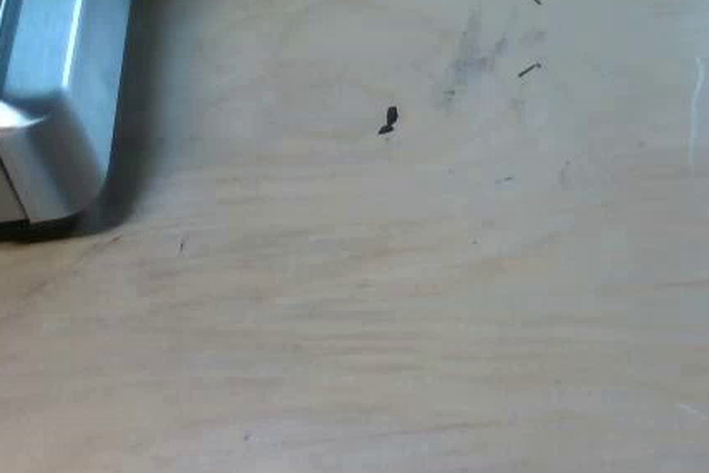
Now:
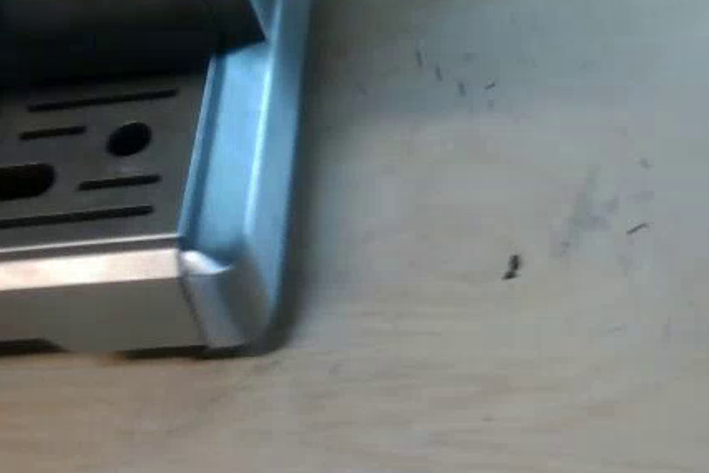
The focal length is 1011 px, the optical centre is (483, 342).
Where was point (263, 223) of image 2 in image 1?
[87, 71]
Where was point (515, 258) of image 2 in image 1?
[392, 110]
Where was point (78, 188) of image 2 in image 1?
out of view
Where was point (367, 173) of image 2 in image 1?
[220, 29]
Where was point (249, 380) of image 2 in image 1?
[85, 261]
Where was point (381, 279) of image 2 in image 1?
[237, 142]
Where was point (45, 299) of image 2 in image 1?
out of view
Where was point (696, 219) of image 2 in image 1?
[593, 57]
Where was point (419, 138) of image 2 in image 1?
out of view
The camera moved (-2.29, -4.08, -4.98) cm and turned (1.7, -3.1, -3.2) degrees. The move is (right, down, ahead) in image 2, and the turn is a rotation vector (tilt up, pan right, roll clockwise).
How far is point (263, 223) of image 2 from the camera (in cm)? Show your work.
In image 1: (87, 71)
Lens distortion: small
With the camera's turn undone = (87, 71) rotated by (-1.7, 3.1, 3.2) degrees = (166, 88)
Shift in y = 88 − 223 = -135 px
Pixels from centre = 88 − 342 = -254 px
Depth = (focal length × move down − pixels from centre × move ahead) ÷ shift = (1011 × (-4.08) − (-254) × (-4.98)) ÷ (-135) = (-4124.88 − 1264.92) ÷ (-135) = -5389.8 ÷ (-135) = 39.9 cm
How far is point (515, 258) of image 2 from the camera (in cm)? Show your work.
In image 1: (392, 110)
Lens distortion: small
With the camera's turn undone = (392, 110) rotated by (-1.7, 3.1, 3.2) degrees = (459, 139)
Shift in y = 139 − 258 = -119 px
Pixels from centre = 139 − 342 = -203 px
Depth = (focal length × move down − pixels from centre × move ahead) ÷ shift = (1011 × (-4.08) − (-203) × (-4.98)) ÷ (-119) = (-4124.88 − 1010.94) ÷ (-119) = -5135.82 ÷ (-119) = 43.2 cm
